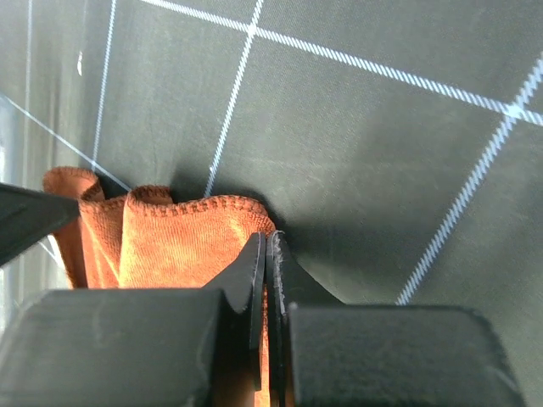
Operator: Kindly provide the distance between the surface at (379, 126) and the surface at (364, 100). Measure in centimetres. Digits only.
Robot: 1.1
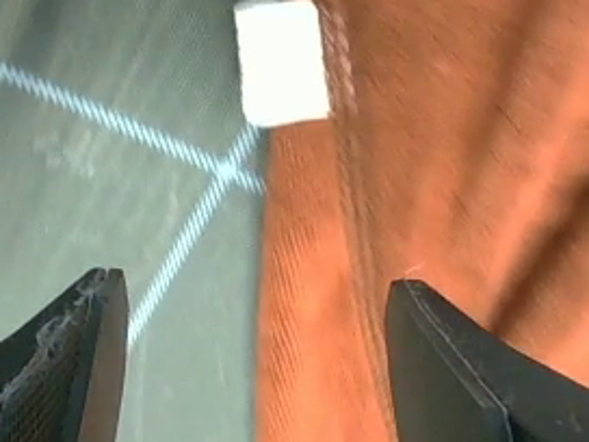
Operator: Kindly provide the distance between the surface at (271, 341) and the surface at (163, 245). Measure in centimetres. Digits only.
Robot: 3.7
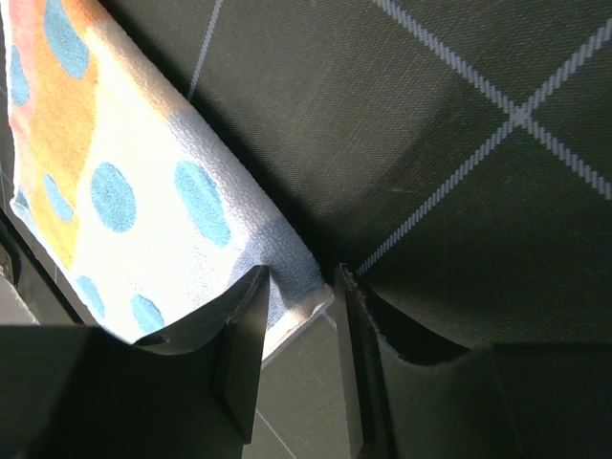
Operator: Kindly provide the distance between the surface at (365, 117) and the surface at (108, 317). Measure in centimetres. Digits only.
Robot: 27.4
